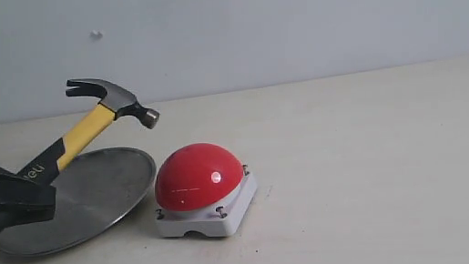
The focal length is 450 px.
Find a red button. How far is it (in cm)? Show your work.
Location: (201, 172)
Edge pixels: (155, 189), (239, 161)
Size in the image = √((239 − 155)² + (189 − 161)²) = 89 px
Actual size ≈ 9.0 cm
Depth = focal length × actual size / size in the image = 450 × 9.0 / 89 = 45.5 cm
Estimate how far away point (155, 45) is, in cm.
72.2
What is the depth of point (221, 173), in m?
0.440
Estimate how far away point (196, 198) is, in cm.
43.0
